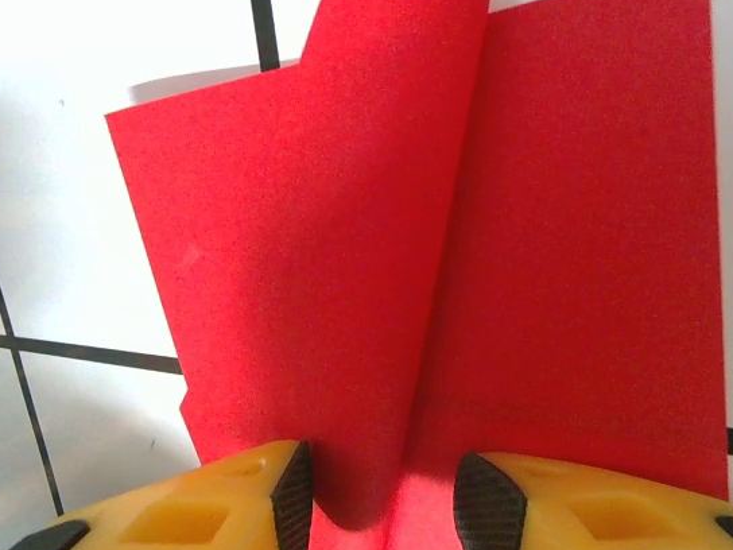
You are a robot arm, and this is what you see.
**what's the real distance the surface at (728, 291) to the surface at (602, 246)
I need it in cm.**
1.4 centimetres

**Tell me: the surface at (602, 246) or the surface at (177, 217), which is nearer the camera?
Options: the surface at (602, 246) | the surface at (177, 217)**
the surface at (602, 246)

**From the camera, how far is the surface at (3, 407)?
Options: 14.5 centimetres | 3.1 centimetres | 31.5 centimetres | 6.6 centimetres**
14.5 centimetres

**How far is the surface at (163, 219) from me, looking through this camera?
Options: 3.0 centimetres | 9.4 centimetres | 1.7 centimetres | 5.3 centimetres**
9.4 centimetres

